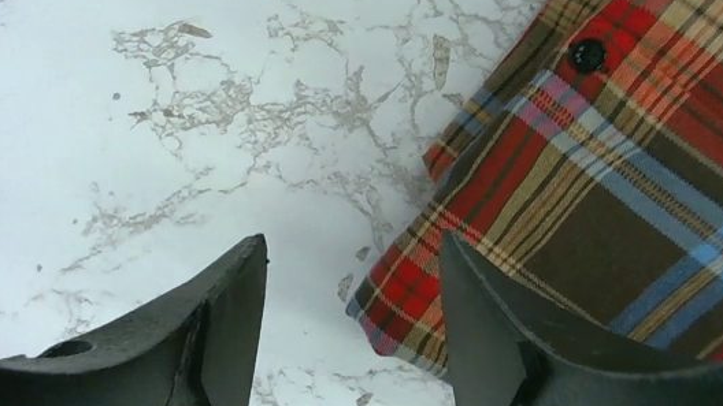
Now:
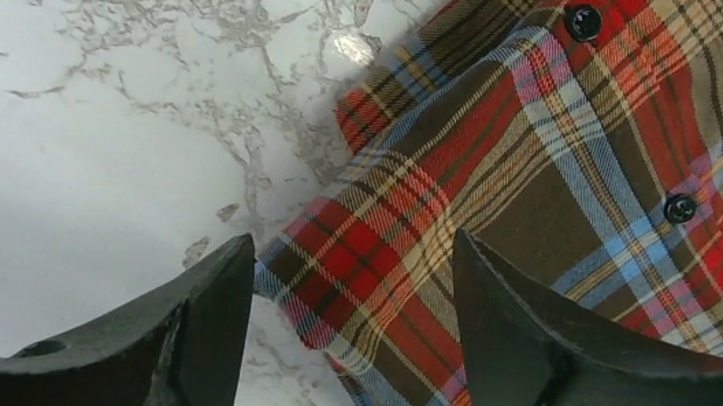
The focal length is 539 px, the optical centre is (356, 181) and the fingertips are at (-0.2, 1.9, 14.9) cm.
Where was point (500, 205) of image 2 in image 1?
[548, 229]
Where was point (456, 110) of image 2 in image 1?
[475, 159]
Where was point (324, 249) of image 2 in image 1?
[384, 281]
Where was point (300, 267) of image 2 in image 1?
[371, 295]
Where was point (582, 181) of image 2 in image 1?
[639, 195]
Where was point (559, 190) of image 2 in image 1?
[615, 207]
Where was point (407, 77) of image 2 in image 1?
[476, 125]
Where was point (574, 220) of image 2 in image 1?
[643, 233]
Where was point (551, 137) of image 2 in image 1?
[587, 161]
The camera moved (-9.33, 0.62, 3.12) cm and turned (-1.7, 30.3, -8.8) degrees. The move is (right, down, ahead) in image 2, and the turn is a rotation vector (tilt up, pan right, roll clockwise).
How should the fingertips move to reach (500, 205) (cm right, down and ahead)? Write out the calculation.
Match in image 1: (548, 229)
Lens distortion: small
Corrected for the turn = (548, 229) rotated by (1.7, -30.3, 8.8) degrees = (247, 217)
Parallax in x = 247 - 500 = -253 px
Pixels from centre = 247 - 356 = -109 px
Depth = (focal length × move right - pixels from centre × move ahead) / parallax = (539 × (-9.33) - (-109) × 3.12) / (-253) = (-5028.87 - (-340.08)) / (-253) = -4688.79 / (-253) = 18.5 cm
Right of the camera = (x - centre x) × depth / focal length = (500 - 356) × 18.5 / 539 = 4.9 cm
Down from the camera = (y - centre y) × depth / focal length = (205 - 181) × 18.5 / 539 = 0.8 cm
Offset = (right, down, depth) - fingertips = (4.9, 0.8, 18.5) - (-0.2, 1.9, 14.9) = (5.1, -1.1, 3.6) cm
Between the fingers? no
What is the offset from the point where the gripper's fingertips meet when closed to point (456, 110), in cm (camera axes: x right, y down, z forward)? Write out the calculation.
Match in image 1: (475, 159)
Lens distortion: small
Corrected for the turn = (475, 159) rotated by (1.7, -30.3, 8.8) degrees = (187, 138)
Parallax in x = 187 - 456 = -269 px
Pixels from centre = 187 - 356 = -169 px
Depth = (focal length × move right - pixels from centre × move ahead) / parallax = (539 × (-9.33) - (-169) × 3.12) / (-269) = (-5028.87 - (-527.28)) / (-269) = -4501.59 / (-269) = 16.7 cm
Right of the camera = (x - centre x) × depth / focal length = (456 - 356) × 16.7 / 539 = 3.1 cm
Down from the camera = (y - centre y) × depth / focal length = (110 - 181) × 16.7 / 539 = -2.2 cm
Offset = (right, down, depth) - fingertips = (3.1, -2.2, 16.7) - (-0.2, 1.9, 14.9) = (3.3, -4.1, 1.8) cm
Between the fingers? no
